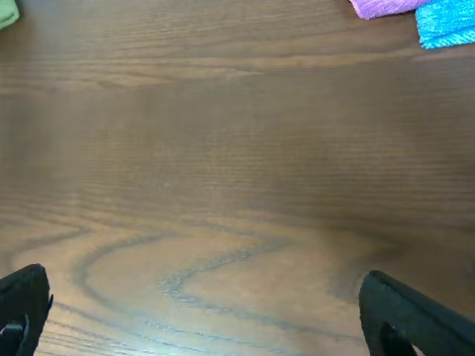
Before approaching the cloth at pixel 467,21, the arm must first move 22.9 cm to the right and 7.9 cm up.
For the fingertips to be even with the cloth at pixel 467,21, the arm must advance 23.7 cm.
